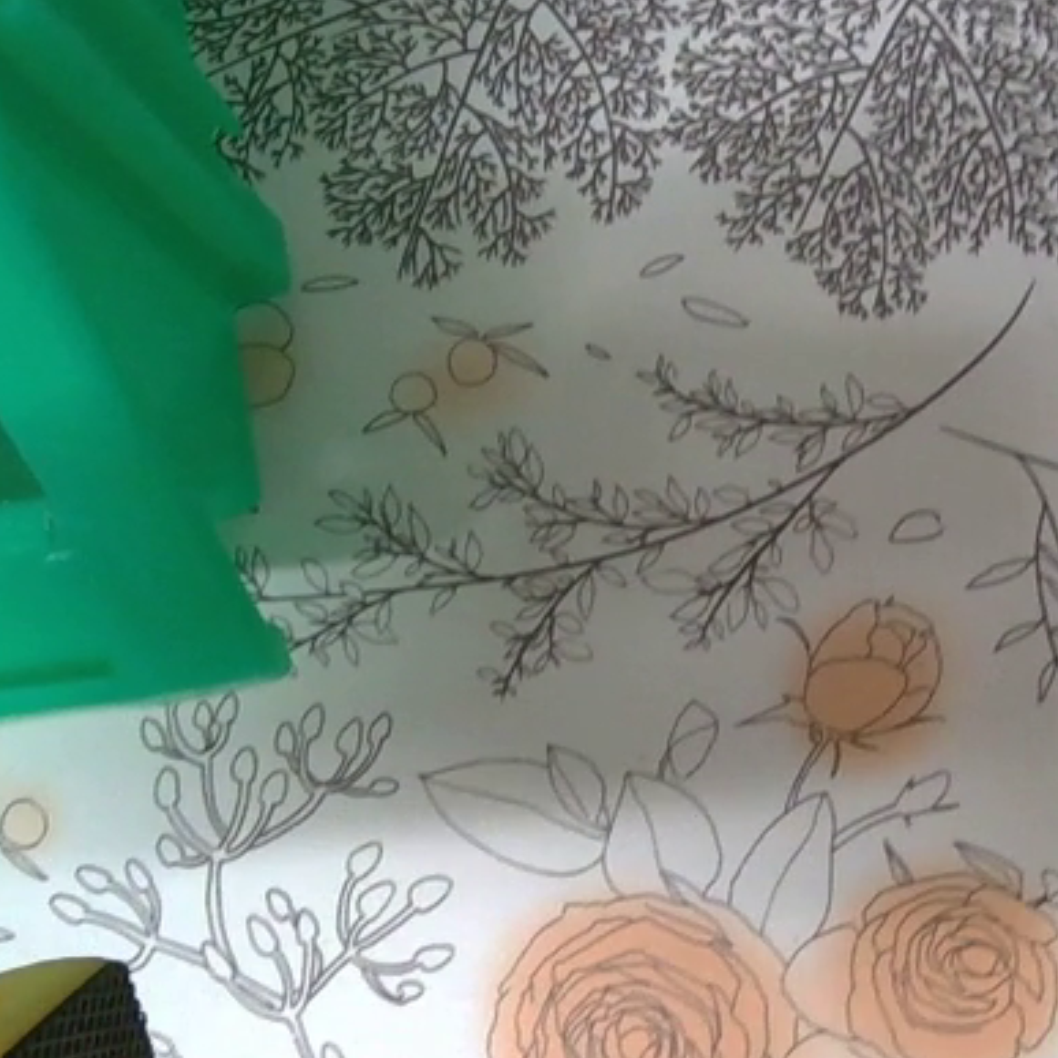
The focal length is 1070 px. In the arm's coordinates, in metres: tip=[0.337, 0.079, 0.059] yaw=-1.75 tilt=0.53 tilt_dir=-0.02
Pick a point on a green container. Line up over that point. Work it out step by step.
Green container: pixel (91, 364)
Spot straight below the gripper: (660, 898)
Error right in the image: about -0.041 m
Error up in the image: about 0.054 m
Image right, in the arm's axes = (cos(yaw), sin(yaw)) = (cos(-1.75), sin(-1.75)) = (-0.178, -0.984)
Image up, in the arm's axes = (-sin(yaw), cos(yaw)) = (0.984, -0.178)
Move = error right * image right + error up * image up = -0.041 * (-0.178, -0.984) + 0.054 * (0.984, -0.178) = (0.060, 0.031) m
Goal = tip + move = (0.337, 0.079) + (0.060, 0.031) = (0.397, 0.110) m
Distance to move = sqrt(0.060^2 + 0.031^2) = 0.068 m
Lined up already (within 0.02 m)? 0.068 >= 0.02, so no
